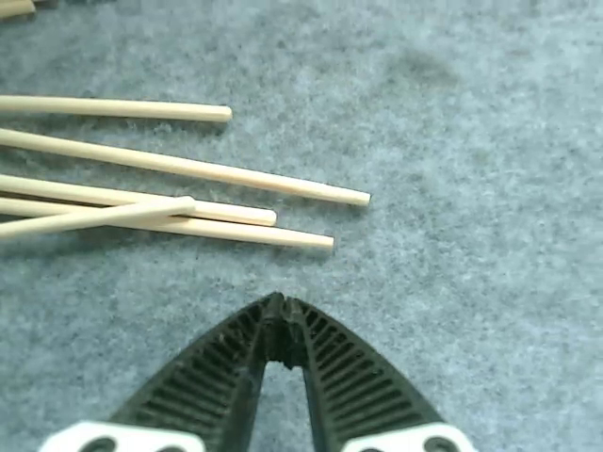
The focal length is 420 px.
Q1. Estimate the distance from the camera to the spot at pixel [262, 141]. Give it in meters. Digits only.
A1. 0.159

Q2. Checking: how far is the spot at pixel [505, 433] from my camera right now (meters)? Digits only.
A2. 0.136

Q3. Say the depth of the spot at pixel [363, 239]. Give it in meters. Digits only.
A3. 0.151

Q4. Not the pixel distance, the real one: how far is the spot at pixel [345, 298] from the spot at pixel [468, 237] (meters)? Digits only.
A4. 0.049

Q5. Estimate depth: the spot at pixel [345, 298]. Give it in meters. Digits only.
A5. 0.147

